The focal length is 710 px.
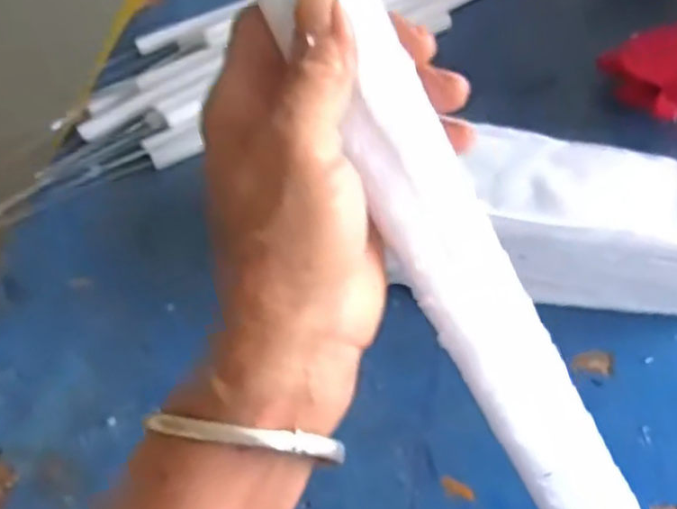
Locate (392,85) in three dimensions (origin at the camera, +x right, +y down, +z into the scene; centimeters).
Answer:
(2.0, -5.5, 24.2)

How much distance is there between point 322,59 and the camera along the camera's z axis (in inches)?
8.82

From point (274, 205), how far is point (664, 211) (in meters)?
0.362

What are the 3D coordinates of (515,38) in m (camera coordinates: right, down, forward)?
(0.187, -0.221, 0.736)

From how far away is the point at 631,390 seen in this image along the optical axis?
1.508ft

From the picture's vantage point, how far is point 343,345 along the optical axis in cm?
22.9

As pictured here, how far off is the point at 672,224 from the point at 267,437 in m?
0.360

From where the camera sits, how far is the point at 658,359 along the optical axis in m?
0.470

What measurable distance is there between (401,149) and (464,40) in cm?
52.2

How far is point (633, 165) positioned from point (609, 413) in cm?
19.2

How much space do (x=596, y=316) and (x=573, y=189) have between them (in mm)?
97

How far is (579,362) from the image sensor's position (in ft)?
1.578

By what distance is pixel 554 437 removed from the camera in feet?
0.825

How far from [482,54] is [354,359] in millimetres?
549

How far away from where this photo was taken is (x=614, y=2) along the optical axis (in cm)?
76.8

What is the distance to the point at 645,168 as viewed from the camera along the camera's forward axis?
1.667 ft

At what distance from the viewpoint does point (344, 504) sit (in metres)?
0.444

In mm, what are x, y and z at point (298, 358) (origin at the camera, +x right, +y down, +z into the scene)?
(-10, 32, 217)
